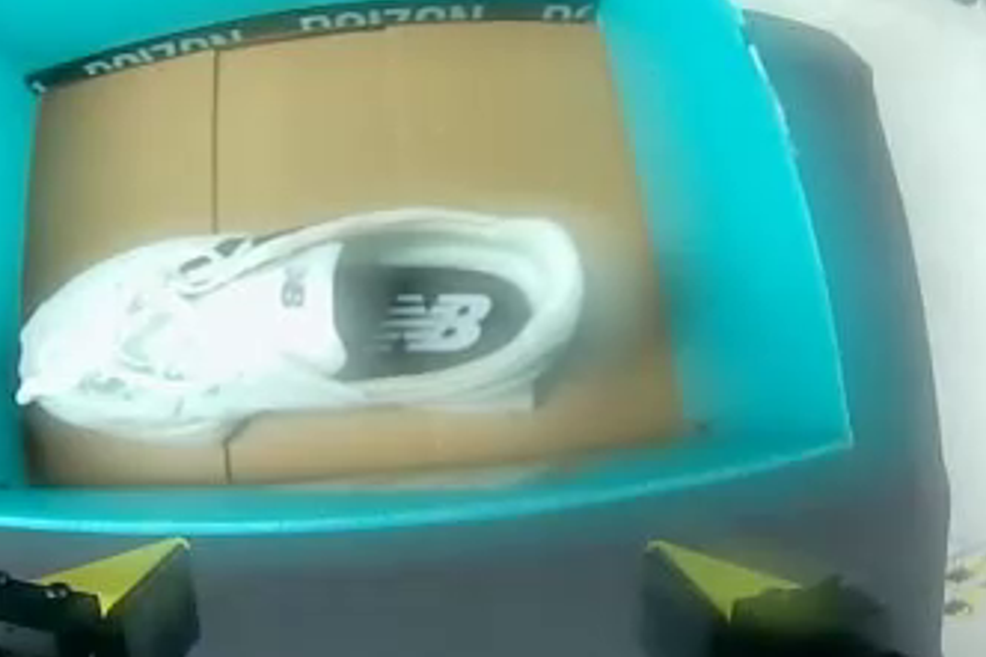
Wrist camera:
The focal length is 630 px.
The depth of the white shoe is 0.249 meters.
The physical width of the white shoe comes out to 0.072 meters.
